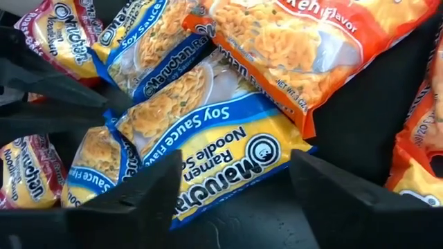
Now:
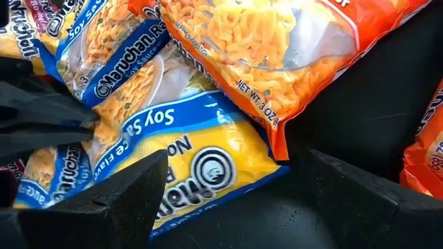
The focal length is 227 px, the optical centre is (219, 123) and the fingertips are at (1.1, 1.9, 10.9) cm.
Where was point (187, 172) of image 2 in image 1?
[243, 153]
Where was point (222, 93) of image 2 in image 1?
[262, 93]
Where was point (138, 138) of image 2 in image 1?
[196, 130]
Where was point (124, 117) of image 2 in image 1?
[181, 113]
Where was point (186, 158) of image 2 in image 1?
[241, 142]
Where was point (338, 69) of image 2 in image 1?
[348, 75]
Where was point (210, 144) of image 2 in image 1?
[260, 131]
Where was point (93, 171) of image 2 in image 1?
[144, 161]
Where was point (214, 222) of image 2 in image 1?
[244, 203]
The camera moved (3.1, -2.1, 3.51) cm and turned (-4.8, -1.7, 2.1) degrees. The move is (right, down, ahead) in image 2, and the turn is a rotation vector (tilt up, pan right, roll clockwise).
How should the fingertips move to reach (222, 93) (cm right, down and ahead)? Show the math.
Match in image 1: (262, 93)
Lens distortion: small
With the camera's turn undone = (262, 93) rotated by (4.8, 1.7, -2.1) degrees = (268, 71)
Shift in x = 268 - 222 = 46 px
Pixels from centre = 268 - 219 = 49 px
Depth = (focal length × move right - pixels from centre × move ahead) / shift = (227 × 3.1 - 49 × 3.51) / 46 = (703.7 - 171.99) / 46 = 531.71 / 46 = 11.6 cm
Right of the camera = (x - centre x) × depth / focal length = (222 - 219) × 11.6 / 227 = 0.2 cm
Down from the camera = (y - centre y) × depth / focal length = (93 - 123) × 11.6 / 227 = -1.5 cm
Offset = (right, down, depth) - fingertips = (0.2, -1.5, 11.6) - (1.1, 1.9, 10.9) = (-0.9, -3.4, 0.7) cm
If I closed now, would that point be between the fingertips? no
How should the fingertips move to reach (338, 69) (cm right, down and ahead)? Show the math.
Match in image 1: (348, 75)
Lens distortion: small
With the camera's turn undone = (348, 75) rotated by (4.8, 1.7, -2.1) degrees = (358, 49)
Shift in x = 358 - 338 = 20 px
Pixels from centre = 358 - 219 = 139 px
Depth = (focal length × move right - pixels from centre × move ahead) / shift = (227 × 3.1 - 139 × 3.51) / 20 = (703.7 - 487.89) / 20 = 215.81 / 20 = 10.8 cm
Right of the camera = (x - centre x) × depth / focal length = (338 - 219) × 10.8 / 227 = 5.7 cm
Down from the camera = (y - centre y) × depth / focal length = (69 - 123) × 10.8 / 227 = -2.6 cm
Offset = (right, down, depth) - fingertips = (5.7, -2.6, 10.8) - (1.1, 1.9, 10.9) = (4.6, -4.5, -0.1) cm
If I closed now, would that point be between the fingertips? no
